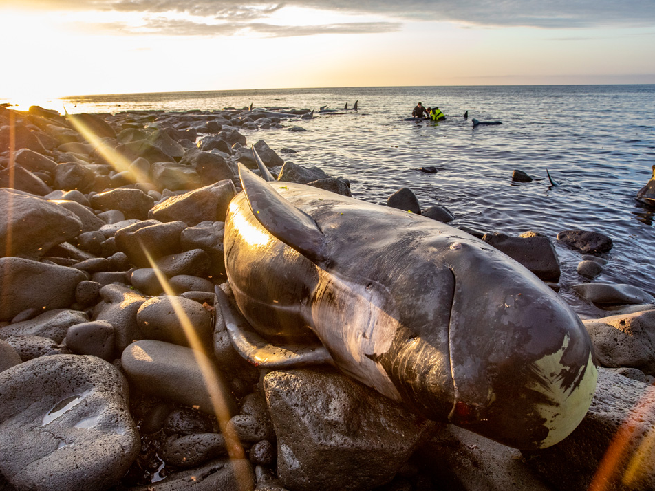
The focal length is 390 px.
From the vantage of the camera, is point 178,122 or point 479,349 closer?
point 479,349

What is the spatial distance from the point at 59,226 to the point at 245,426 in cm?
342

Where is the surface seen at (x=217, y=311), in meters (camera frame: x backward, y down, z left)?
(-3.54, 0.60, 1.00)

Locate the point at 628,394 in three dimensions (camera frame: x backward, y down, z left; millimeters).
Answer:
(-2335, 907, -1834)

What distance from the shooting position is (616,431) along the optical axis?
6.56ft

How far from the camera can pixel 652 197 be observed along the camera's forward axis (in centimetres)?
955

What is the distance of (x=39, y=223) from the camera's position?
14.1 ft

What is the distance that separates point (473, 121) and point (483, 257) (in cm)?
2938

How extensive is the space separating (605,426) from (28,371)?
11.6 feet

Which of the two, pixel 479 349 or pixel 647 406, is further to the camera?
pixel 647 406

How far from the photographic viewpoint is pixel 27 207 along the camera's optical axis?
4291 millimetres

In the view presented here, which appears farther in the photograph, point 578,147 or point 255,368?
point 578,147

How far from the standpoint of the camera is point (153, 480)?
245 cm

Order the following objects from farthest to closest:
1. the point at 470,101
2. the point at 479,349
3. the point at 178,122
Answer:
the point at 470,101
the point at 178,122
the point at 479,349

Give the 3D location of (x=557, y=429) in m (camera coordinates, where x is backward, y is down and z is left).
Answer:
(-1.63, 0.78, -0.98)

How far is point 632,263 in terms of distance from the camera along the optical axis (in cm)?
655

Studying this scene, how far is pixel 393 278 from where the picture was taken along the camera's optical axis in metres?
2.12

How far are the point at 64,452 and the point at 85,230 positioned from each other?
13.0ft

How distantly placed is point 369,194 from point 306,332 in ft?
26.4

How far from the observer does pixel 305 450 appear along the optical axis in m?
2.23

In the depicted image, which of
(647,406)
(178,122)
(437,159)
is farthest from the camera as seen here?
(178,122)

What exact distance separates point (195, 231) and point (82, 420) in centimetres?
246

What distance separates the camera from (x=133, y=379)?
2.95m
